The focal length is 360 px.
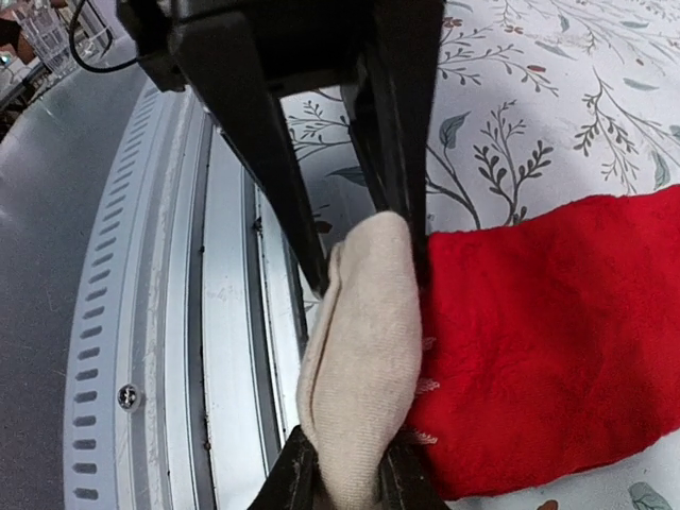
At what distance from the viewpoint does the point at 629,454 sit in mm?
67

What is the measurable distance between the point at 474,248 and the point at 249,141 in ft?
0.23

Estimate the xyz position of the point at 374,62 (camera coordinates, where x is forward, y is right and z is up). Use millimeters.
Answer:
(86, 9, 50)

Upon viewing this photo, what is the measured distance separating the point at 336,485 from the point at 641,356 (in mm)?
88

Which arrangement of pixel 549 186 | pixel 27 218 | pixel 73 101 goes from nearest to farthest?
pixel 549 186 → pixel 27 218 → pixel 73 101

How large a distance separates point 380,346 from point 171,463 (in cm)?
9.5

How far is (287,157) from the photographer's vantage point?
85 mm

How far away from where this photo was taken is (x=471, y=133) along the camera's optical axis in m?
0.15

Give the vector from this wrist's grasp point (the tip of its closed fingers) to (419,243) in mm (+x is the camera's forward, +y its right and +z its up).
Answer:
(9, 21, 55)

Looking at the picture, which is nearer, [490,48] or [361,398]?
[361,398]

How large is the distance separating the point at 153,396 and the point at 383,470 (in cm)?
9.8

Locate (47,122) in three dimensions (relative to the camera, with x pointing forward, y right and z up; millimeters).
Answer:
(363, -407, 179)

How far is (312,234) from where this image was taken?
94 millimetres

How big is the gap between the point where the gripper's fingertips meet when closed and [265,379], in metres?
0.04

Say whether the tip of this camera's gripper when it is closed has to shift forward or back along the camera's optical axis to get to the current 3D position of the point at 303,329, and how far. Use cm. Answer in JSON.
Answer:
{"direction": "forward", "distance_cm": 3.2}

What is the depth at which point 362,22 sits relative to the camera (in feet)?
0.27

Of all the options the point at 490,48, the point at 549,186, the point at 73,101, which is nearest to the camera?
the point at 549,186

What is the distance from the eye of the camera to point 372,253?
8.7 centimetres

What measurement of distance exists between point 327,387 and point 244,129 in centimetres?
6.3

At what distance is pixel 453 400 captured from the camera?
85 millimetres

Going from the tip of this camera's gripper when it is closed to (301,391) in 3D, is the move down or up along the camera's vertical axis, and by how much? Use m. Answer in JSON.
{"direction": "up", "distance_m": 0.019}

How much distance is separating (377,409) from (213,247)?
111 mm

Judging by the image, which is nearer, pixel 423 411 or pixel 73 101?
pixel 423 411

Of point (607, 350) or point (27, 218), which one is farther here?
point (27, 218)

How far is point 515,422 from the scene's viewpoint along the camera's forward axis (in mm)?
79

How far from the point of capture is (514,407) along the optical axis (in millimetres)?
81

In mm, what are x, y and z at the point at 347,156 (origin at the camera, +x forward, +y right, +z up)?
(164, 3, 44)
